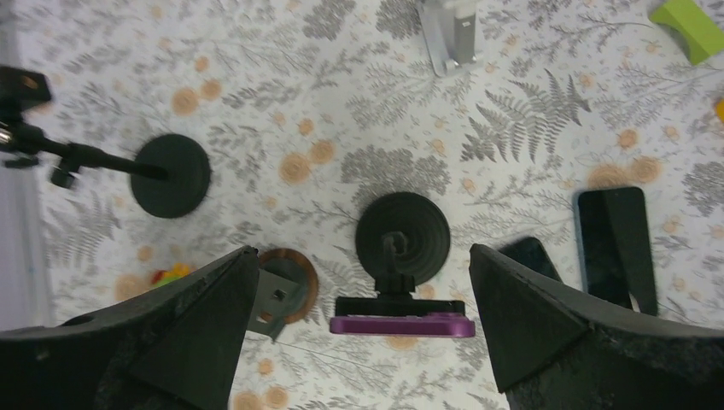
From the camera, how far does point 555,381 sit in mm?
83

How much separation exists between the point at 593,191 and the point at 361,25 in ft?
1.116

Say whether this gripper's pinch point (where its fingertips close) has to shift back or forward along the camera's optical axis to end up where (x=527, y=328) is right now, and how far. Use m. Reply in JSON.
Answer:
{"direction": "back", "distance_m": 0.052}

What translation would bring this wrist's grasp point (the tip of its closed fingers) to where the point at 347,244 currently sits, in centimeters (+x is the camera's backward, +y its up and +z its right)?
(-30.3, -2.5, -2.2)

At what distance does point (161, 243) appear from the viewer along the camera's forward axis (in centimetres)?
48.8

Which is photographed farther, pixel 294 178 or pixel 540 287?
pixel 294 178

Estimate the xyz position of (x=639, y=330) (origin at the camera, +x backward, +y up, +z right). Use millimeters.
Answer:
(-65, -22, 49)

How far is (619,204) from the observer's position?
40.1 cm

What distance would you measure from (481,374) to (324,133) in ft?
1.120

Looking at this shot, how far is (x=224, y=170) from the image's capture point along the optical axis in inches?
18.92

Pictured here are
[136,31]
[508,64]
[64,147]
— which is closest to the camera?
[64,147]

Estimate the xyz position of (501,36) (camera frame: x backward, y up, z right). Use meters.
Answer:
(-0.440, 0.207, 0.163)

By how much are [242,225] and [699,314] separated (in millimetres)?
531

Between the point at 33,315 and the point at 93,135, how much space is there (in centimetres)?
27.2

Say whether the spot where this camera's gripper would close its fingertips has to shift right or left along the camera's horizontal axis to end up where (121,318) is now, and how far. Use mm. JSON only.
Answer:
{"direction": "left", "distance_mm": 51}

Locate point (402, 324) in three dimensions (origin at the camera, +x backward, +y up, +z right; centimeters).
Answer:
(-17.7, -5.5, 1.8)

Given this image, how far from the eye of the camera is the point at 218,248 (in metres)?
0.476

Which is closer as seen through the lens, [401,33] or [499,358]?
[499,358]

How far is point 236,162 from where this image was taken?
1.571 ft

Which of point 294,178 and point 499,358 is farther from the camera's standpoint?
point 294,178

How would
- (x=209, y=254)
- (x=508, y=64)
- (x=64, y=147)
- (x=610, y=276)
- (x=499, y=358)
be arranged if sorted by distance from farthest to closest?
(x=209, y=254) → (x=508, y=64) → (x=610, y=276) → (x=64, y=147) → (x=499, y=358)

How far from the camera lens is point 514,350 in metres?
0.106

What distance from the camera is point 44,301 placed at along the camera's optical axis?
0.516 meters

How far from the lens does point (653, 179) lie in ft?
1.334

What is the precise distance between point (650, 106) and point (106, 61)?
2.305 ft

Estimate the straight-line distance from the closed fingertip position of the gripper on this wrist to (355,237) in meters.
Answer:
0.296

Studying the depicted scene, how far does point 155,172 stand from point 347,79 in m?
0.264
